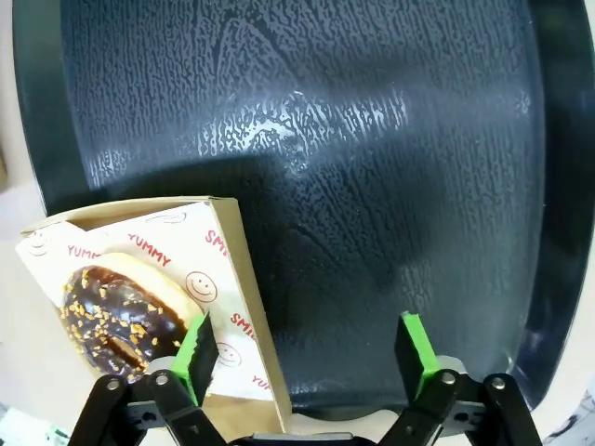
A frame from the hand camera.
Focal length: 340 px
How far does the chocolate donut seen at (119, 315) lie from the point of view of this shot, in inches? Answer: About 5.2 in.
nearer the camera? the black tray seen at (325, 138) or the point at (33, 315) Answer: The black tray seen at (325, 138) is in front.
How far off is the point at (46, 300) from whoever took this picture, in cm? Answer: 22.4 cm, roughly.
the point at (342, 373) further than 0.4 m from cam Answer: No
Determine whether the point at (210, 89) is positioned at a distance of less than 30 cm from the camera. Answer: Yes
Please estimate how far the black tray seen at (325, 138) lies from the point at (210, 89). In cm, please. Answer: Just about 5.8 cm.
